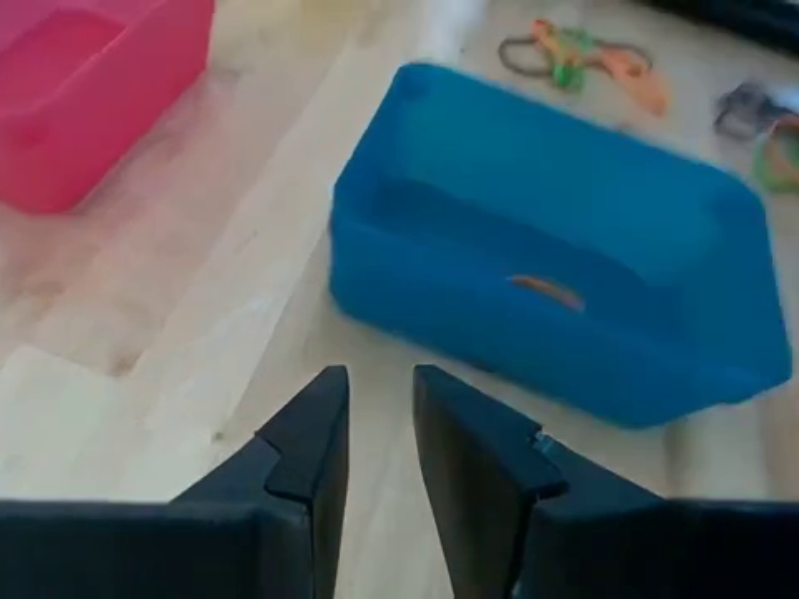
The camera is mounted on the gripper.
If something struck the blue basket near (550, 248) on its right as seen in the photo, would the blue basket near (550, 248) move toward the middle or the edge of the frame?
Answer:
The middle.
Compared with panning left, does panning the camera right carry more or less chance of the blue basket near (550, 248) blocking the middle of the view?
Answer:
More.
Which way should the camera turn, right or left, for the red basket near (2, 92) to leave the frame before whatever is at the centre of the current view does?
Answer:
Right.
